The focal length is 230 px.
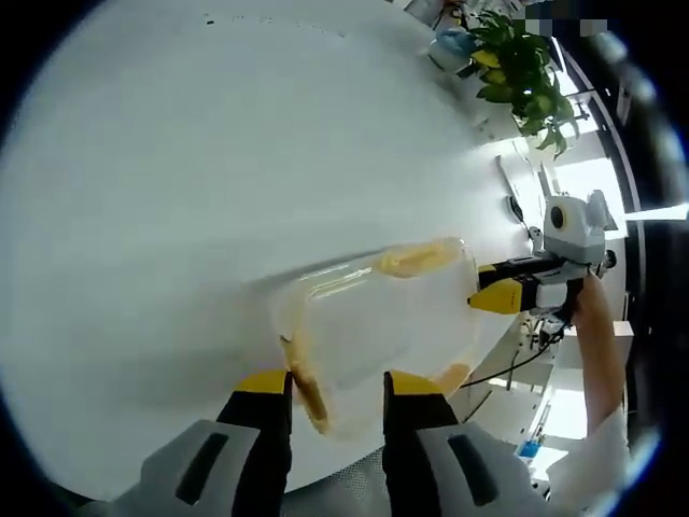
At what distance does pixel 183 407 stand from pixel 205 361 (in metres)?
0.05

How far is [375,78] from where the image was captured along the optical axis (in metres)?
0.25

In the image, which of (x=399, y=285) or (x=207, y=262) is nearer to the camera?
(x=207, y=262)

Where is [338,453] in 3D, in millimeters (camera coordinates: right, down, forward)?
(-2, 204, 185)

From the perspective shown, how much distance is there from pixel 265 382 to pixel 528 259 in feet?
0.90

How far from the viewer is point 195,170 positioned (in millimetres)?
139

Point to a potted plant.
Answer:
(528, 70)

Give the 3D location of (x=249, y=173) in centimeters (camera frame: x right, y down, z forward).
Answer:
(-7.4, -7.4, 16.2)

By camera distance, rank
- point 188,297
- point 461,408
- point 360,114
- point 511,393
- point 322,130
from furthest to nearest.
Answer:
1. point 511,393
2. point 461,408
3. point 360,114
4. point 322,130
5. point 188,297

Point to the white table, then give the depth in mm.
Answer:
[173, 173], 130 mm

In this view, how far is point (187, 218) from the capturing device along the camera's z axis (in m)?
0.14

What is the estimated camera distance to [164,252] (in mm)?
127

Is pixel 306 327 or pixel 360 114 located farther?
pixel 360 114

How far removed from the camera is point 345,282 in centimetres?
19.6

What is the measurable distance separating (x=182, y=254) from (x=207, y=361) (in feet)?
0.26

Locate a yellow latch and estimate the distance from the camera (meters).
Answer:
(307, 388), 0.106 meters

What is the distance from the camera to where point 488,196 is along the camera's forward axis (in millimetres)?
390

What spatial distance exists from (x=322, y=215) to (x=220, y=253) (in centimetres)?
9.1

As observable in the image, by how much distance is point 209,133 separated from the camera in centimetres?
14.3

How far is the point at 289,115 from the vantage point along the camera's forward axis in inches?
7.11
